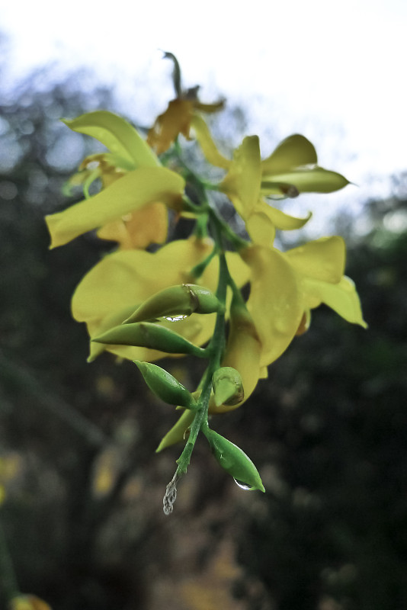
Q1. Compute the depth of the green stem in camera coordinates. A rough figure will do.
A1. Looking through the camera, the green stem is about 10 centimetres away.

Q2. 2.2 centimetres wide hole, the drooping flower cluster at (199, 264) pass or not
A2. Nope.

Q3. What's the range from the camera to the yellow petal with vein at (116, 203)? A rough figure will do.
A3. The z-distance from the camera to the yellow petal with vein at (116, 203) is 11 centimetres.

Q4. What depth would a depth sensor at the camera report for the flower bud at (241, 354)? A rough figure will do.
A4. Looking through the camera, the flower bud at (241, 354) is about 10 centimetres away.

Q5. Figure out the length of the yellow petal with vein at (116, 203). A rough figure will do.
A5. The object referred to as the yellow petal with vein at (116, 203) is roughly 2 centimetres long.

